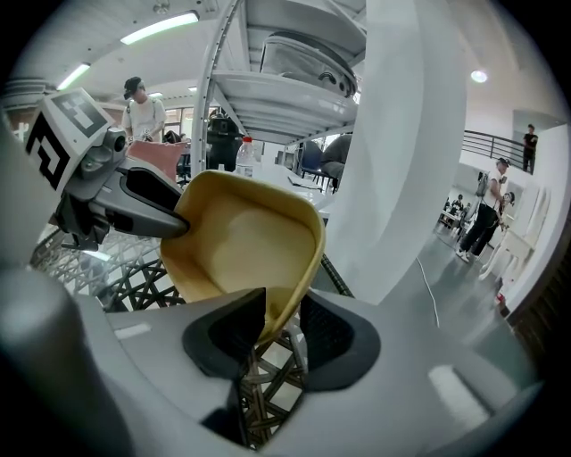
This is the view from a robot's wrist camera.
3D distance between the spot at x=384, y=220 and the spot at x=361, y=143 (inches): 8
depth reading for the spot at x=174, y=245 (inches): 5
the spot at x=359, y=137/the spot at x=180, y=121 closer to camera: spot at x=359, y=137
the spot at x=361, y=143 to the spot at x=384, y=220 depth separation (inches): 2
